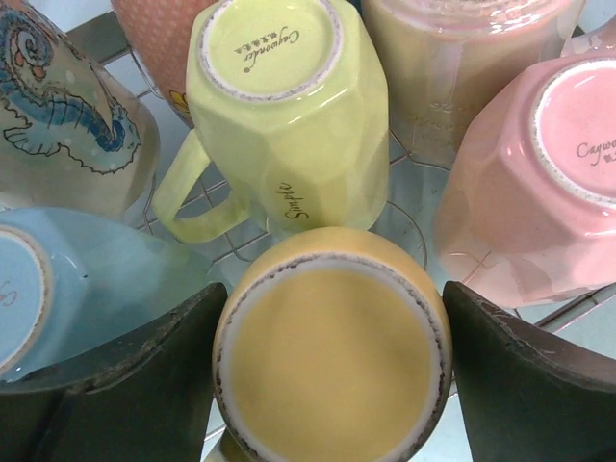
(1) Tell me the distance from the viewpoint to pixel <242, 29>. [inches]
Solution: 5.5
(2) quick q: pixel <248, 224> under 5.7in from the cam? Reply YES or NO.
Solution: NO
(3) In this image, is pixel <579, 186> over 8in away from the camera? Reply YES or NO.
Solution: NO
